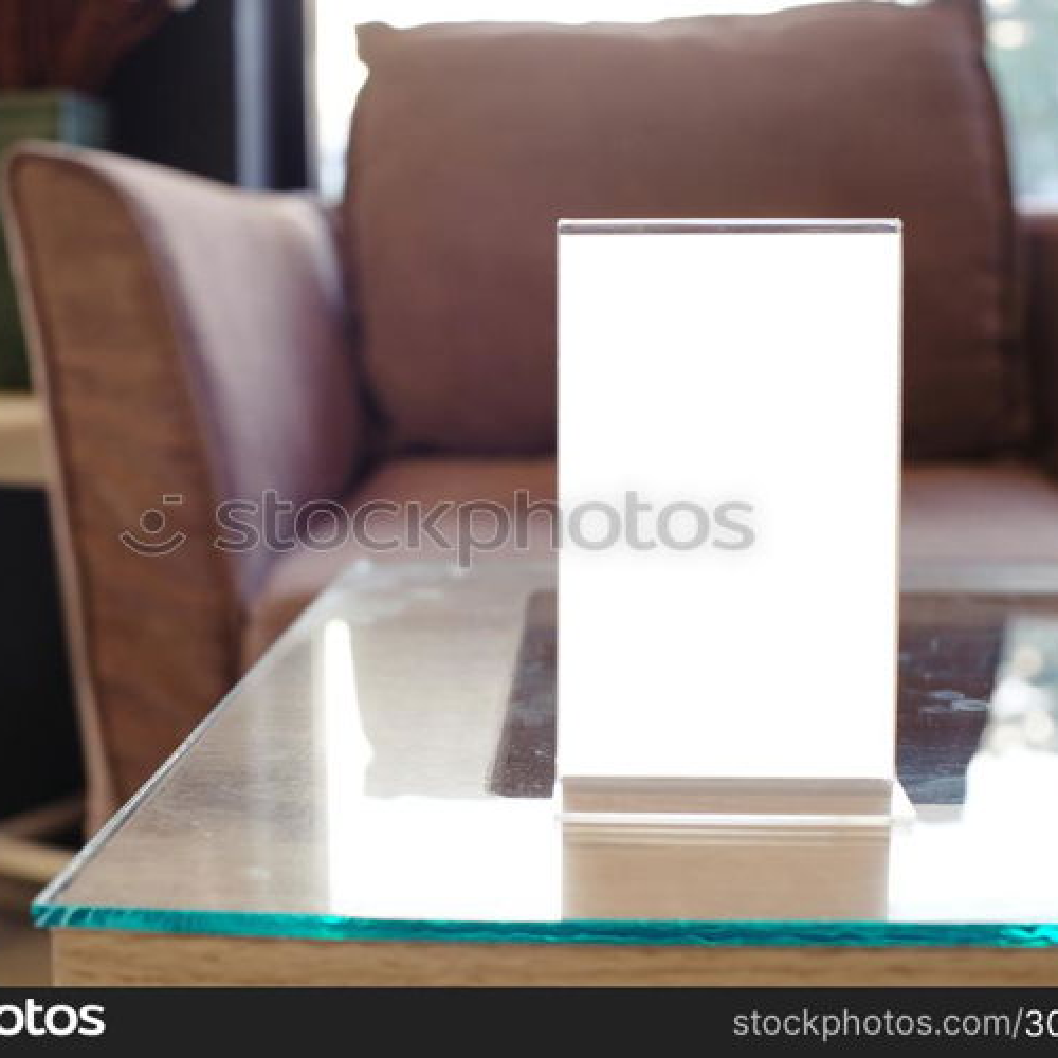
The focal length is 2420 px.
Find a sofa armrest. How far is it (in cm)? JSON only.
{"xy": [172, 417], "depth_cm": 174.8}
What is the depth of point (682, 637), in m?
1.13
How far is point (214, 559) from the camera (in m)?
1.75
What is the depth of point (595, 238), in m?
1.11
